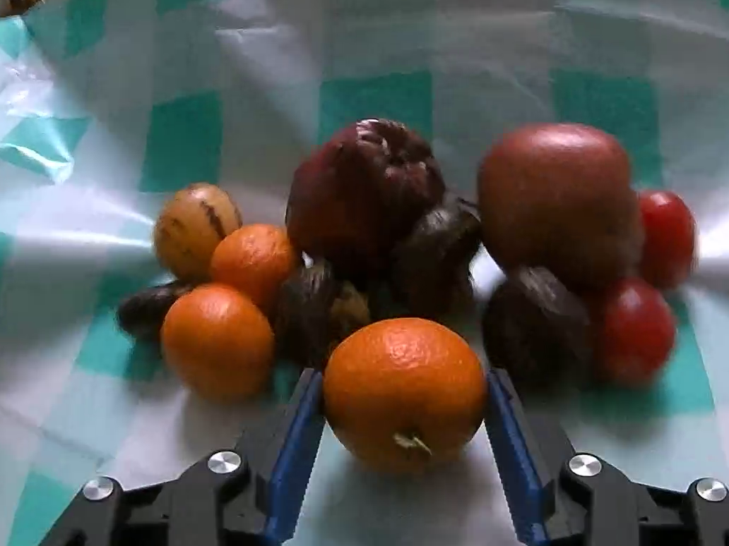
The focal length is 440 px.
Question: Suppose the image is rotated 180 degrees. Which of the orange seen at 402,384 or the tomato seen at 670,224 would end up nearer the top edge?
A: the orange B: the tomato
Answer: A

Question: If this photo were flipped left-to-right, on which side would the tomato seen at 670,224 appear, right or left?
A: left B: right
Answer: A

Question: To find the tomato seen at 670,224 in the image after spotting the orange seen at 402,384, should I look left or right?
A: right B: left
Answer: A

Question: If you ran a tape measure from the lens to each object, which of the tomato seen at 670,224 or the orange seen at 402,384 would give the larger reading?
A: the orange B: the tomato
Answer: B

